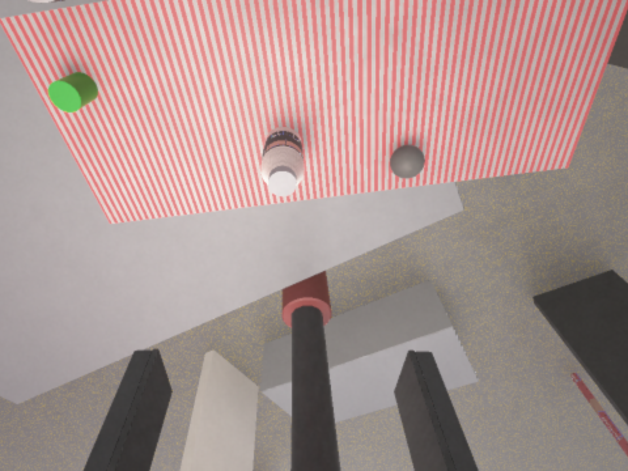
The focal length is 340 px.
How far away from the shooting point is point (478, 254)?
1.510m

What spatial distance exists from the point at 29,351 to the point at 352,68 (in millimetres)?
798

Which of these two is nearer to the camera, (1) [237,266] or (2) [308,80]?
(2) [308,80]

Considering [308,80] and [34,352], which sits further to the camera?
[34,352]

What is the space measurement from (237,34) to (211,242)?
292 millimetres

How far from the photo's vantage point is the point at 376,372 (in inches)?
60.09

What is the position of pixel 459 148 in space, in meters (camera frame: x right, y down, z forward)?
(0.191, -0.114, 0.466)

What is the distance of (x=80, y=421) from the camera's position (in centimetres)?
217.9

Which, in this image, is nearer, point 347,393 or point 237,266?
point 237,266

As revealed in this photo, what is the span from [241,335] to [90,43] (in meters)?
1.565

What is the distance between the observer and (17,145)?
0.419 meters

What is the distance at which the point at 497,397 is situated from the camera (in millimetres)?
2243

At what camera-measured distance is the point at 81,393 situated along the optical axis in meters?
1.979

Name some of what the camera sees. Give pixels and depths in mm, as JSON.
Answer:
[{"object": "cylinder", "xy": [72, 92], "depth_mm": 348}, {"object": "bottle", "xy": [283, 161], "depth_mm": 365}, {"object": "ball", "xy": [407, 161], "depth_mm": 428}]

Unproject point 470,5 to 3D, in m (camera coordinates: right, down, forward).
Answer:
(0.162, -0.240, 0.370)

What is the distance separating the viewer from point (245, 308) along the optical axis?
1.622 meters

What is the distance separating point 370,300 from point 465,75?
1.327m

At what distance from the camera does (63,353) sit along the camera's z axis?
0.674 m
